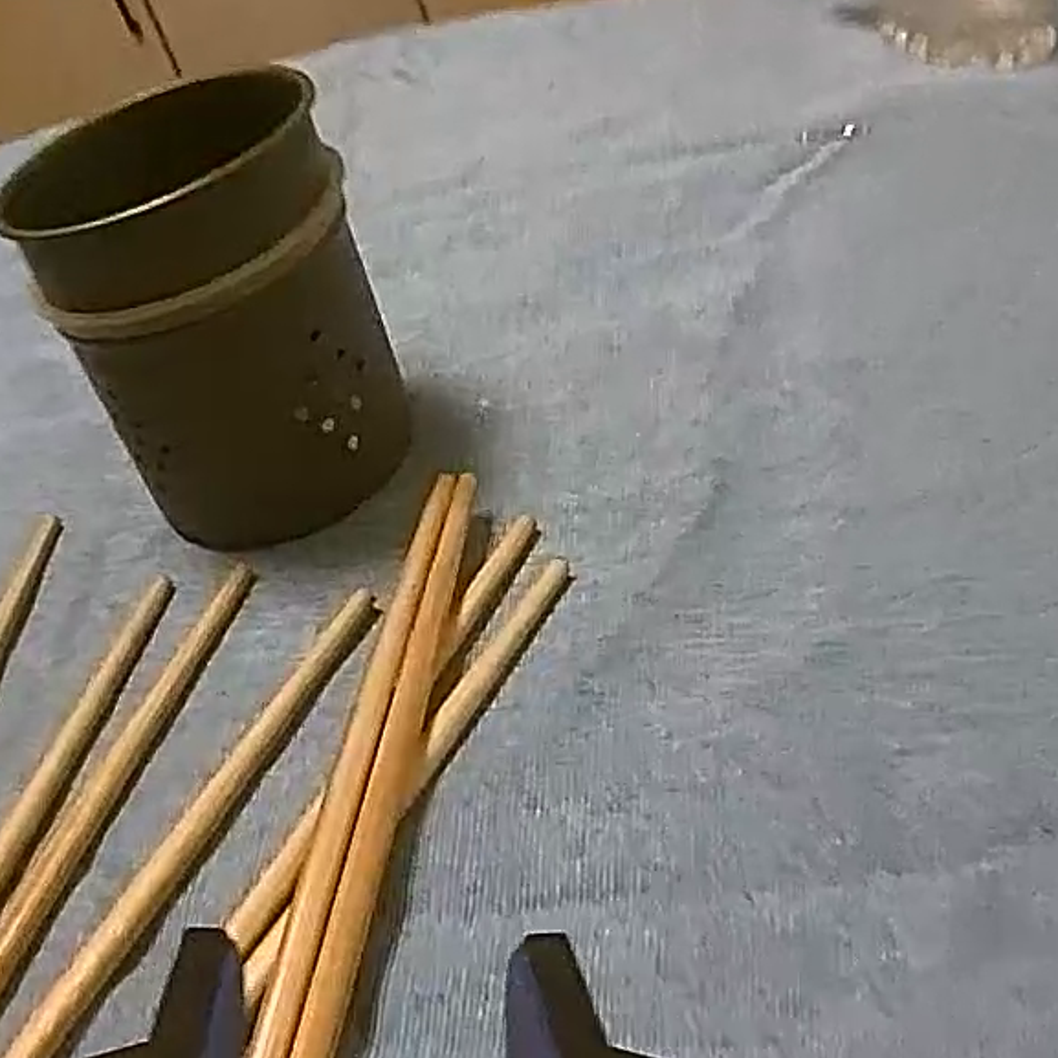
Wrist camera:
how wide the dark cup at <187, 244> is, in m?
0.070 meters
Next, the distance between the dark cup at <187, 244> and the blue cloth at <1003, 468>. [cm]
18.9 centimeters
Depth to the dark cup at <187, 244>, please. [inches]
8.7 inches
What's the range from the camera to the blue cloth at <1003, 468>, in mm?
228 millimeters
